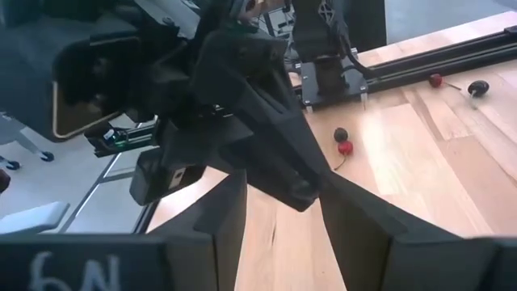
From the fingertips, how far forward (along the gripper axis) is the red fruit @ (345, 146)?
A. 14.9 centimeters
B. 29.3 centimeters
B.
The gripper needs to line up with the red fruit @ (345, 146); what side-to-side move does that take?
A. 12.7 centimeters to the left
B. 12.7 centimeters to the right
B.
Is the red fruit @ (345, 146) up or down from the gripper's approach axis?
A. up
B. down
B.
